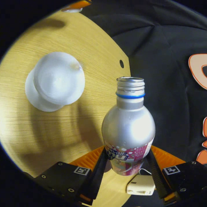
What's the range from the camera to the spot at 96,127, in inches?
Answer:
Its depth is about 9.0 in.
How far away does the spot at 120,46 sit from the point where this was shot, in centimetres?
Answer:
Approximately 48.8 cm.
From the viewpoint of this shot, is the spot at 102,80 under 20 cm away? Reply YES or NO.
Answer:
NO
